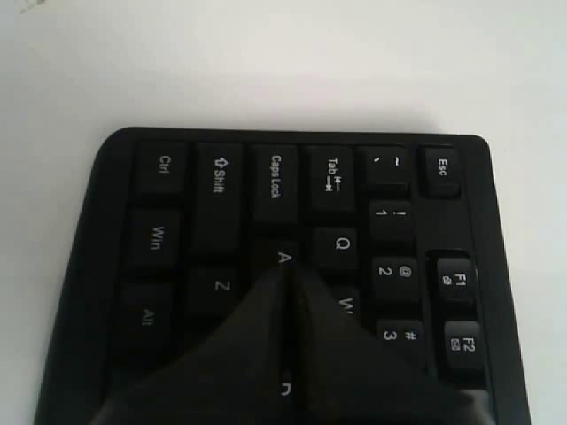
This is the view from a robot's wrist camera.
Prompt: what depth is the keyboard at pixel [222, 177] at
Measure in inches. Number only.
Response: 5.7

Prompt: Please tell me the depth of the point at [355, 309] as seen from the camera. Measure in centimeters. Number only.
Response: 13.3

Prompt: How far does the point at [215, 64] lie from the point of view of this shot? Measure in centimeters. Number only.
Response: 18.1

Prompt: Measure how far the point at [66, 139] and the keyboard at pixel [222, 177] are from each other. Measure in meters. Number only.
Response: 0.067

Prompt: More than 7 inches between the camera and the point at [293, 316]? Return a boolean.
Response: false

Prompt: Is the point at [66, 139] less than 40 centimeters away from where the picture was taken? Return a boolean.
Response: true

